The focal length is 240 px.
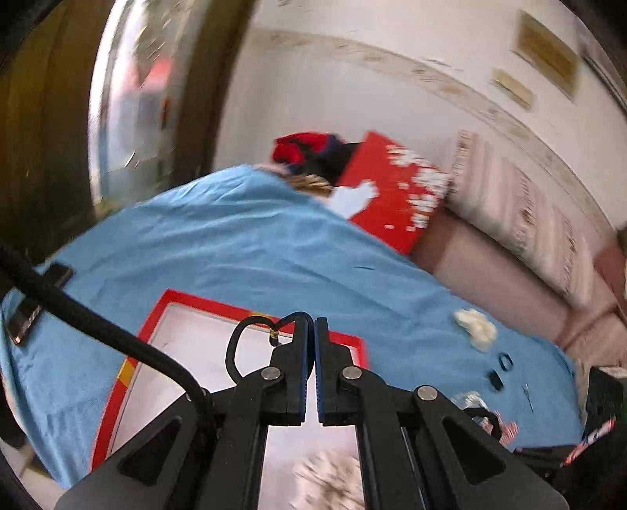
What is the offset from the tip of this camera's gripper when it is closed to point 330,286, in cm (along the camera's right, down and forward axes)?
(3.2, 0.6, 27.6)

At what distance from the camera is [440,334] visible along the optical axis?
400mm

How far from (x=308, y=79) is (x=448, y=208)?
2.227ft

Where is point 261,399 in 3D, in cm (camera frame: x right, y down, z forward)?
(-1.5, 4.1, 6.2)

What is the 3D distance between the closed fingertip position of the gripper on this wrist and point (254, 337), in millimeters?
172

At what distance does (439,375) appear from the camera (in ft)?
1.049

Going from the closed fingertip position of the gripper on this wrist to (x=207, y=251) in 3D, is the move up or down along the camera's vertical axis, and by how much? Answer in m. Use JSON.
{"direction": "up", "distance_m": 0.053}

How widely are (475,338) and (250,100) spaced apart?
1127 mm

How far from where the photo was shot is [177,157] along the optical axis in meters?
0.757

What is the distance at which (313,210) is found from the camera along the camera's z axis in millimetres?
561

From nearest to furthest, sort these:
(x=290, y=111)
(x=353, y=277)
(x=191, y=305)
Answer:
(x=191, y=305)
(x=353, y=277)
(x=290, y=111)

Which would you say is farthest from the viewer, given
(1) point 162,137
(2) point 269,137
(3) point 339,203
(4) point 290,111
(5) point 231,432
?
(2) point 269,137

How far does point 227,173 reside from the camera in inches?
21.78

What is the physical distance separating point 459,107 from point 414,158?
353mm

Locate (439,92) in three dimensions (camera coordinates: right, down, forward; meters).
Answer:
(0.414, -0.550, 0.554)

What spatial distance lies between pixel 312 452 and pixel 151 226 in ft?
1.385

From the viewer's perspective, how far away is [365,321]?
368mm

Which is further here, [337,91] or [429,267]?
[337,91]

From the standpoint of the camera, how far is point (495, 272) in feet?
1.723

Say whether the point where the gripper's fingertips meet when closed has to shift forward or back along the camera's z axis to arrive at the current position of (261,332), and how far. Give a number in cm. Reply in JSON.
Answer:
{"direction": "forward", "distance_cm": 15.5}

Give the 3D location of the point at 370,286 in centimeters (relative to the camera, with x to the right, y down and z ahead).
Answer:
(11.1, 4.4, 44.3)

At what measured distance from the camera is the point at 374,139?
0.505 meters

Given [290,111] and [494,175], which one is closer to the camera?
[494,175]

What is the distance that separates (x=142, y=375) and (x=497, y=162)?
84.8 cm

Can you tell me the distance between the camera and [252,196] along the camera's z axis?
522mm

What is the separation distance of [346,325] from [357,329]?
0.061ft

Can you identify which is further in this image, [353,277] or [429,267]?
[429,267]
